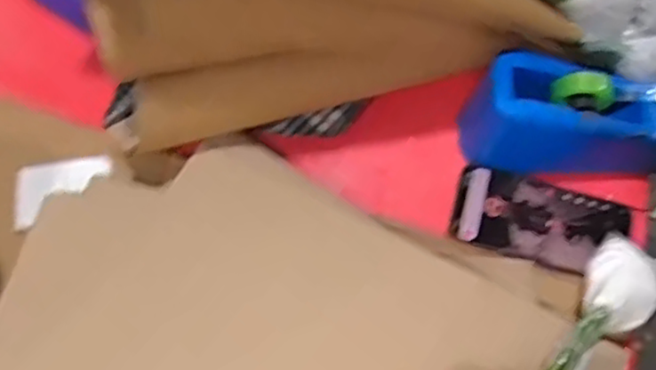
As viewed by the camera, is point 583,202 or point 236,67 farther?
point 583,202

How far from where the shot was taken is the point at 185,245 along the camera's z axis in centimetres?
60.0

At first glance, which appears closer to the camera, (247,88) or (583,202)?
(247,88)

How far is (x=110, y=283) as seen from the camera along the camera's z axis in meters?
0.588

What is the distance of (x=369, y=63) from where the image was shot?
1.923 feet

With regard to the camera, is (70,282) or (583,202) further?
(583,202)

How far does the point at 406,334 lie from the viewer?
56.2cm

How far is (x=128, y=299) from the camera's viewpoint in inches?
22.97

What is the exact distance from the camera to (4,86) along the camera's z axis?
2.538 ft

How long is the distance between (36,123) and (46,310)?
0.593ft

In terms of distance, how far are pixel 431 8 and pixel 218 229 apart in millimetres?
256

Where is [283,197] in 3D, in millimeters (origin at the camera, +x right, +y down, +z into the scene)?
(-38, 10, 596)

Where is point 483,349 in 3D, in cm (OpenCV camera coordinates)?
(12.4, 13.1, 55.6)

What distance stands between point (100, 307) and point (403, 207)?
0.952 feet

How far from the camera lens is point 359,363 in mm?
564

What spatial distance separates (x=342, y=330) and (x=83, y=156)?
0.939 feet

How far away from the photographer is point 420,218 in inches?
26.54

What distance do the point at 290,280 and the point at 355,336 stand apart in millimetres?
71

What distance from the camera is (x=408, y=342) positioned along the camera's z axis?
56.1 centimetres

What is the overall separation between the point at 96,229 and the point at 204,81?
162 mm

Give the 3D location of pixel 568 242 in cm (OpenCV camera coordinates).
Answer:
(22.2, 5.3, 64.1)
